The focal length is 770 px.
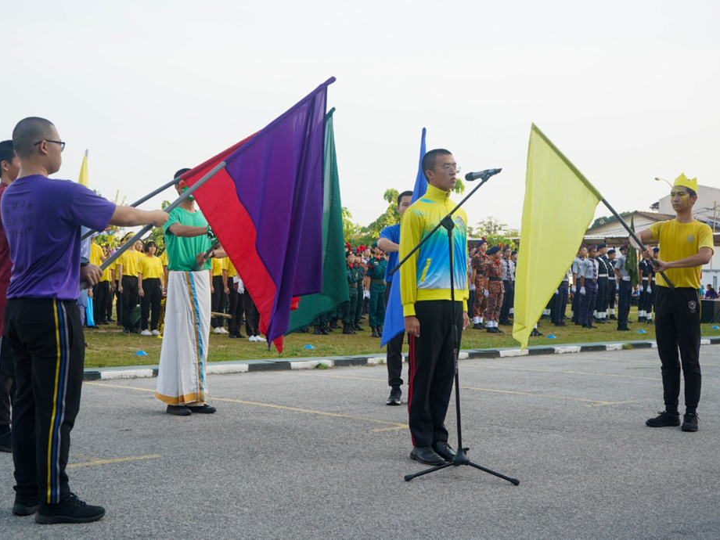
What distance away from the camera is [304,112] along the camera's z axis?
636 cm

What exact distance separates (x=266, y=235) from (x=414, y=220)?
123 cm

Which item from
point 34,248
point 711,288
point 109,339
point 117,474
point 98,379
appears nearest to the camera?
point 34,248

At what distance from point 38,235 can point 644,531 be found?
136 inches

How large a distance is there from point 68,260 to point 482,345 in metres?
12.4

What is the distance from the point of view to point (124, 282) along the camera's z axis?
706 inches

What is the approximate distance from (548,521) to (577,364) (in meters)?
9.41

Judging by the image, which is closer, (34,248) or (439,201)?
(34,248)

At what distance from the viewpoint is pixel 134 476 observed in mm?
4982

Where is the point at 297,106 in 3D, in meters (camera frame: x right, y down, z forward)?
(-0.51, -1.33, 6.30)

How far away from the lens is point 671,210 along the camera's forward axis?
2975 inches

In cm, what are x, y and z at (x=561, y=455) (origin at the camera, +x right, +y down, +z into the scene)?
(150, 137, 577)

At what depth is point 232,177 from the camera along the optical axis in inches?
235

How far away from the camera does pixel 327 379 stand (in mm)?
10574

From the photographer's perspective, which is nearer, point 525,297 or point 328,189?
point 525,297

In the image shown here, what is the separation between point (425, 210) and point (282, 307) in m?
1.35

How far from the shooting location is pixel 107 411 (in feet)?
24.5

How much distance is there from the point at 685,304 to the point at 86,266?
5336 millimetres

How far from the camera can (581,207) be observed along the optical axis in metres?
6.16

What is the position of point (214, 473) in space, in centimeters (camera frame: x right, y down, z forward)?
(-96, 134, 509)

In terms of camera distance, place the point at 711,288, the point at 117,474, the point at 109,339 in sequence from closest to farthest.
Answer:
the point at 117,474, the point at 109,339, the point at 711,288

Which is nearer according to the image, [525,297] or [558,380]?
[525,297]

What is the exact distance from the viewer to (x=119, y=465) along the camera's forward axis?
5273 mm
